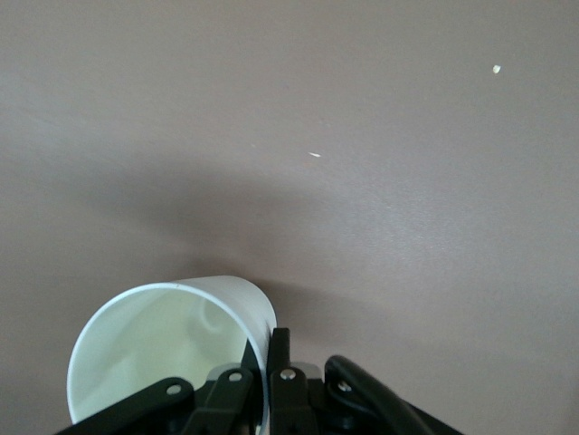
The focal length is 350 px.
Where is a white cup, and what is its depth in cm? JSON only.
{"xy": [184, 328], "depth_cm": 18.9}
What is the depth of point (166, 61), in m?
0.216
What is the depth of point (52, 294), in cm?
22.0
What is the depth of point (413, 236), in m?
0.218
